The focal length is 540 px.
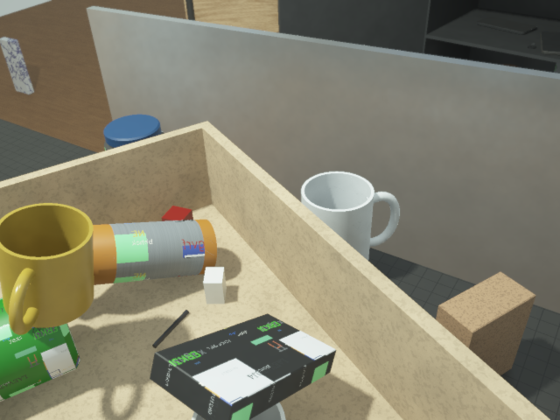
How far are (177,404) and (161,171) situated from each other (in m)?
0.299

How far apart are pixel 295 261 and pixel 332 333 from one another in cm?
8.1

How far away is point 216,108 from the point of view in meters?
1.101

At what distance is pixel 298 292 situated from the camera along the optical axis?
573 millimetres

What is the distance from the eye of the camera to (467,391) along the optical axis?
1.224 ft

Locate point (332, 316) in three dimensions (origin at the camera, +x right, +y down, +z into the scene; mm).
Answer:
(50, 102, 519)

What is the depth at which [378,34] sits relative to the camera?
1.446 m

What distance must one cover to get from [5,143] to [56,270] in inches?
24.03

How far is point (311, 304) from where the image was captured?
0.553 meters

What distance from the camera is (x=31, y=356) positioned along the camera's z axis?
1.484 ft

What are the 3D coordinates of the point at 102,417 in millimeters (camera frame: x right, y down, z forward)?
(-158, 186, 471)

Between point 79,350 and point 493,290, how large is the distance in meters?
0.396

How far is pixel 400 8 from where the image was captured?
1.427 meters

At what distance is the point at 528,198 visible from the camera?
2.767ft

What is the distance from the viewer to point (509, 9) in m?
1.620

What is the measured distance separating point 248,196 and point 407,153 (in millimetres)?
403

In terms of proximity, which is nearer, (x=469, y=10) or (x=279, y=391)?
(x=279, y=391)

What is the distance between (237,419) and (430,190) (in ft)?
2.202

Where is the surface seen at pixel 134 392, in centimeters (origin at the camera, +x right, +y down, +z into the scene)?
(-13.6, 17.0, 49.2)
